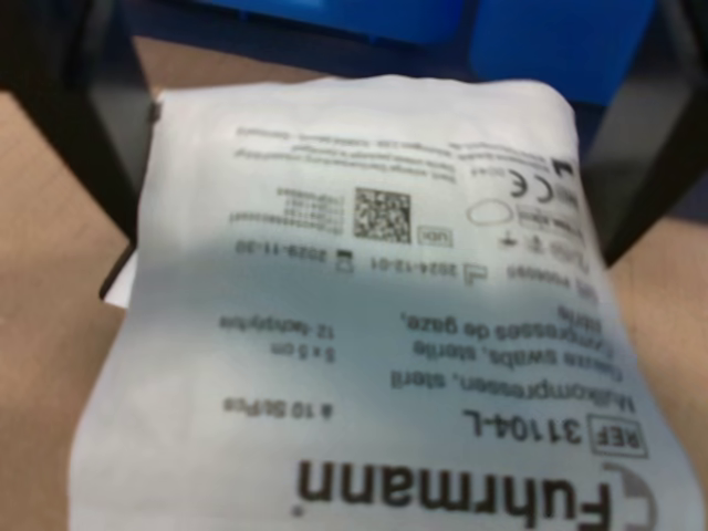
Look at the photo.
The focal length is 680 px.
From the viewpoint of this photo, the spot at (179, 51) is 7 in away.
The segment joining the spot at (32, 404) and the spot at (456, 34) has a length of 5 in.
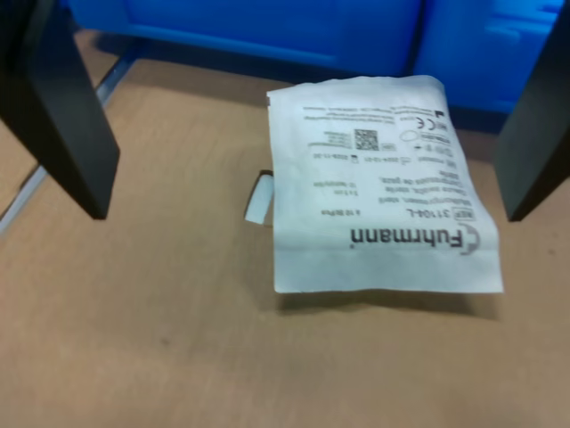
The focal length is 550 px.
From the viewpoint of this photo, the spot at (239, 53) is 10 in away.
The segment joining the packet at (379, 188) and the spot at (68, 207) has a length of 4 in.
